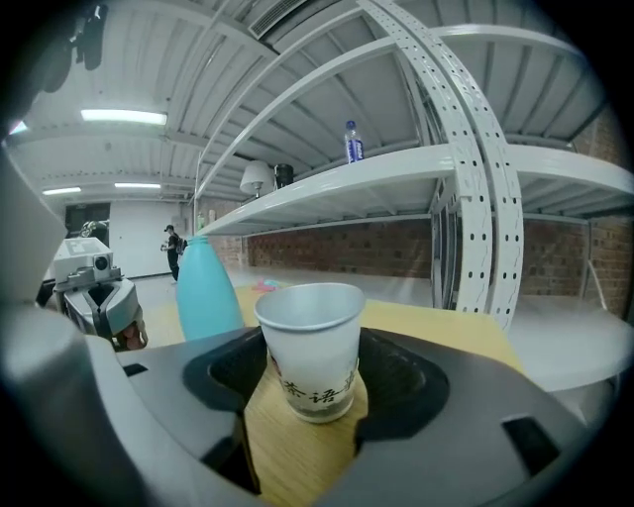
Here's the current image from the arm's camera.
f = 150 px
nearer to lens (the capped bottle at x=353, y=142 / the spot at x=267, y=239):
capped bottle at x=353, y=142
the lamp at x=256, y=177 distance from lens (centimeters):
77.8
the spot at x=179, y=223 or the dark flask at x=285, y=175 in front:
dark flask at x=285, y=175
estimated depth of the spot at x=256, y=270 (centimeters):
136.5
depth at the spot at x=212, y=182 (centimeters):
101.1
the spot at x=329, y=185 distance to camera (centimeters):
30.7
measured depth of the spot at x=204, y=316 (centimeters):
13.3
